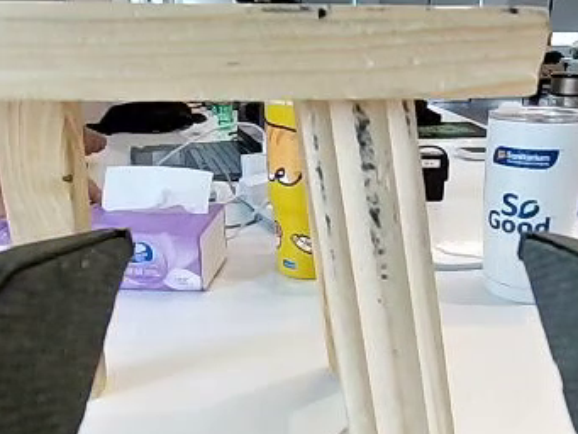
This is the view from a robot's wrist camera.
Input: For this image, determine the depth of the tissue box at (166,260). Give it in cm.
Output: 48.4 cm
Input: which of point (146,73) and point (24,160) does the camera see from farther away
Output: Point (24,160)
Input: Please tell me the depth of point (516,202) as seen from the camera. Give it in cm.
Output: 42.8 cm
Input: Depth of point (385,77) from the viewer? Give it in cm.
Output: 12.0 cm
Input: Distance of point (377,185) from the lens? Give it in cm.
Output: 12.2 cm
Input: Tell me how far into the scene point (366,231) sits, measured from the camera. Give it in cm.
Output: 12.4 cm
